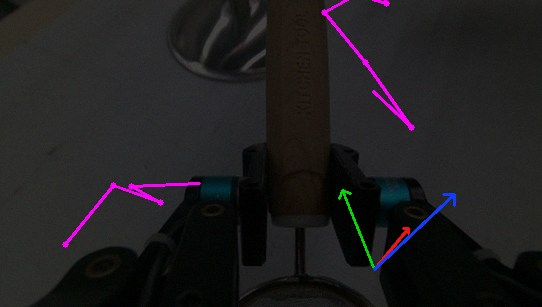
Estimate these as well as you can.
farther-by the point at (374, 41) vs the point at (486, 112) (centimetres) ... 4.1
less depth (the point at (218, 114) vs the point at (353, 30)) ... point at (218, 114)
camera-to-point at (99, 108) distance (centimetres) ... 23.2
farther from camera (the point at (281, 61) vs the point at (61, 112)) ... point at (61, 112)
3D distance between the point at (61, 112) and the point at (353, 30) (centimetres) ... 27.5
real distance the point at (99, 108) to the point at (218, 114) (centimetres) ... 10.2
